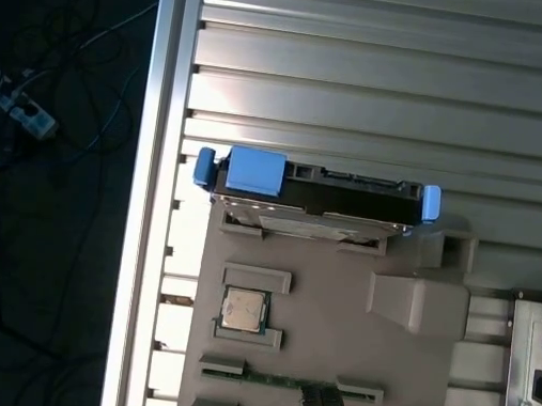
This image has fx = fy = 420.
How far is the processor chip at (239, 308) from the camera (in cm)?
32.7
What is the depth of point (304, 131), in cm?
36.4
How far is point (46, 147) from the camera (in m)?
1.168
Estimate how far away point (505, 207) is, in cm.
36.4
